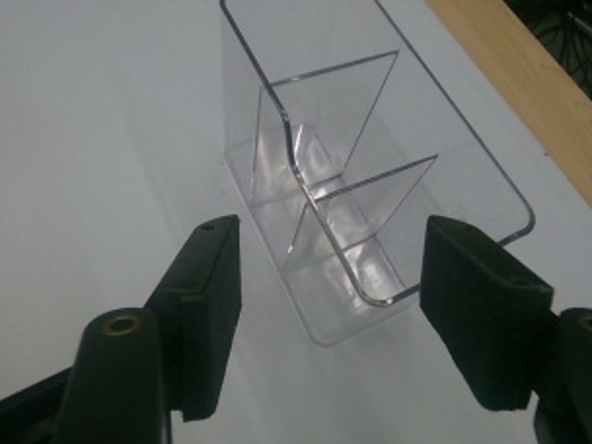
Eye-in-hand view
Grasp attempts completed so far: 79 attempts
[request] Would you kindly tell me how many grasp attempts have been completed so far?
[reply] So far, 79 grasp attempts have been completed.
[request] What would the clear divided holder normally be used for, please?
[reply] Storing and sorting small items
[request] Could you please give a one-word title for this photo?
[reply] Organizer
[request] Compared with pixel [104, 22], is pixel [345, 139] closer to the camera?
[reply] Yes.
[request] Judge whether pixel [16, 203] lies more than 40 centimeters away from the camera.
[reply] No.
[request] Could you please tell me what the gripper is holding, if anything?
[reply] The gripper does not appear to be holding anything.
